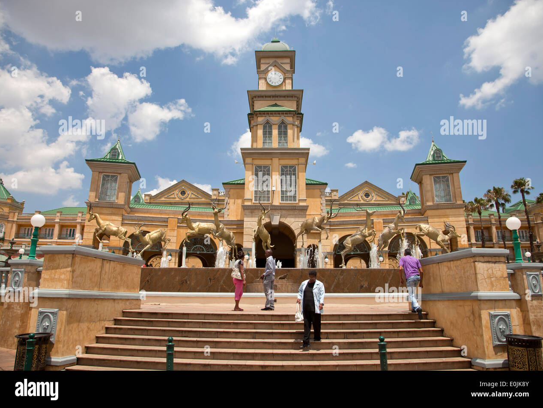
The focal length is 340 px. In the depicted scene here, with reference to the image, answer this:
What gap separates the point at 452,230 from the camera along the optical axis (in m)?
24.3

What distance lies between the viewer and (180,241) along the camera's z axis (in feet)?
105

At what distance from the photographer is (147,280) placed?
660 inches

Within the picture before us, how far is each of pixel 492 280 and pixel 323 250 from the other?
24918mm

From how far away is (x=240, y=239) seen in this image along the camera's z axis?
32.8 meters

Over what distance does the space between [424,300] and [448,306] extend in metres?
1.14

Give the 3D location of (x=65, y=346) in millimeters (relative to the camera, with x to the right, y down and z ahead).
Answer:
(-4360, 3006, 7116)

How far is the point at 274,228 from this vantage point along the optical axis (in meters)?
32.4

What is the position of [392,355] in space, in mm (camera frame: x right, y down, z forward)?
(2637, 3296, 7331)

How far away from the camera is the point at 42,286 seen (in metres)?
7.48

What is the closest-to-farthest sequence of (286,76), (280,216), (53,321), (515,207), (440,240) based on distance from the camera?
1. (53,321)
2. (440,240)
3. (280,216)
4. (286,76)
5. (515,207)

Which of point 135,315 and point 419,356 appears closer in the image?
point 419,356

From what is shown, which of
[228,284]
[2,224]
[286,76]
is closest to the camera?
[228,284]

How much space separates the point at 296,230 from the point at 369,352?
23.5 meters

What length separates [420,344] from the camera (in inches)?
306

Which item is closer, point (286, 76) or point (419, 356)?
point (419, 356)

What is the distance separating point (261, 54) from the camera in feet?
126

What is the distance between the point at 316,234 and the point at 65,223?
3938cm

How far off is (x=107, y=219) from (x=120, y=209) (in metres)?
1.50

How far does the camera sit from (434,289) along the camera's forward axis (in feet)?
28.8

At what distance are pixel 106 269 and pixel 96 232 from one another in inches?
674

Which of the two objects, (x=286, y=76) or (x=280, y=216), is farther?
(x=286, y=76)

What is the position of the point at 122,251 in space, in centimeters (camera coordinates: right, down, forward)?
(-1344, 428, 3030)
